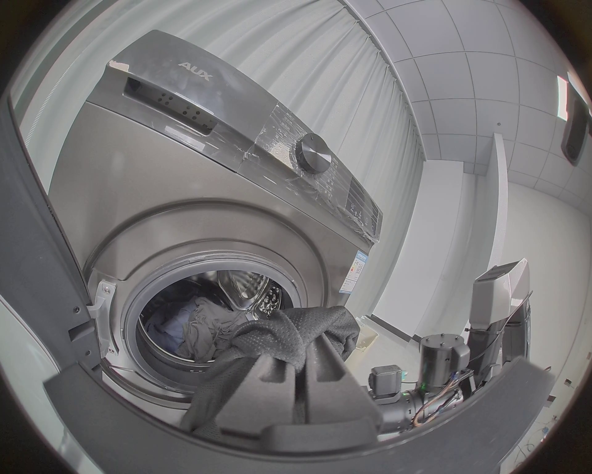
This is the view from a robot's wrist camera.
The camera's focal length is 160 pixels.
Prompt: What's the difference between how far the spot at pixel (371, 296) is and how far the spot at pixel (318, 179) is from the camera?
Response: roughly 1.65 meters

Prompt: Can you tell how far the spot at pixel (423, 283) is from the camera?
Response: roughly 1.77 meters

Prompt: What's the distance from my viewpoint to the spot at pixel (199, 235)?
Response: roughly 0.18 meters

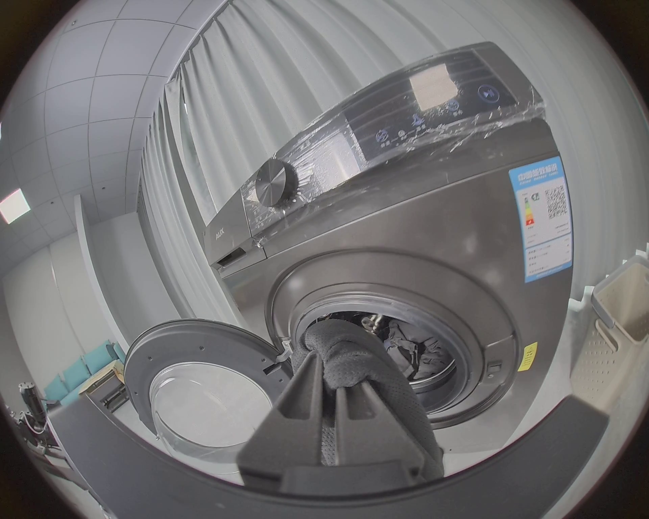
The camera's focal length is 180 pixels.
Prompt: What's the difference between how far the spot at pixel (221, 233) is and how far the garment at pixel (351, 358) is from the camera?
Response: roughly 0.23 meters

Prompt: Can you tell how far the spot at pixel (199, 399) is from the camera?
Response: roughly 0.27 meters

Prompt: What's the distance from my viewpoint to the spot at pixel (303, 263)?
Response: roughly 0.25 meters

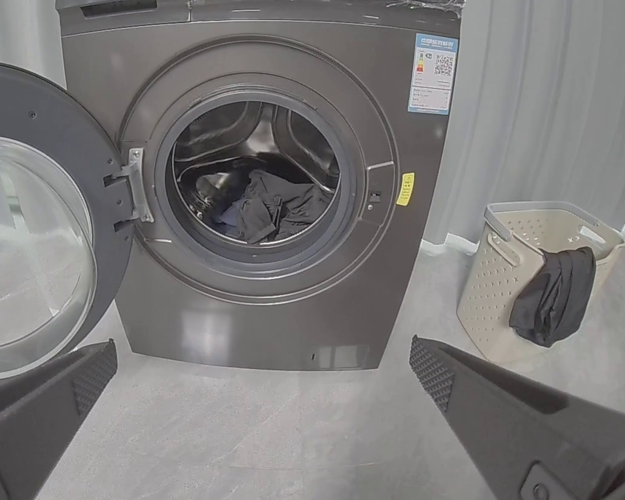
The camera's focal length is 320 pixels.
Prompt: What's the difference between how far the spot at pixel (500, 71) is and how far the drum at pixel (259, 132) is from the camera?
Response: roughly 0.24 meters

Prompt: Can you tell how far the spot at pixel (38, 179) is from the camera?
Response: roughly 0.29 meters

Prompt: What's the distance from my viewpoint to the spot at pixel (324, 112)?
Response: roughly 0.42 meters

